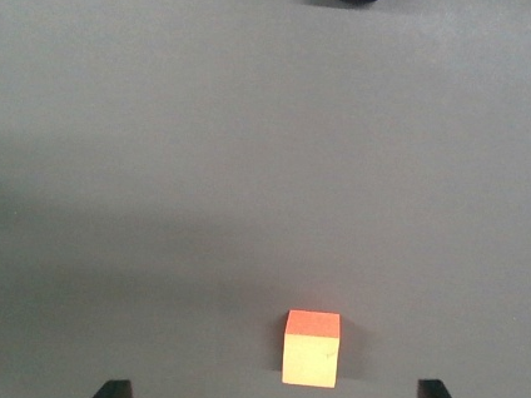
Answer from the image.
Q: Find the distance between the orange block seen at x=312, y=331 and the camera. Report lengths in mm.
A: around 538 millimetres
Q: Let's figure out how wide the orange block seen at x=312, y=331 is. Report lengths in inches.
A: around 2.3 inches
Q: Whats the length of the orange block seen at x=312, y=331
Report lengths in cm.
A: around 8.2 centimetres
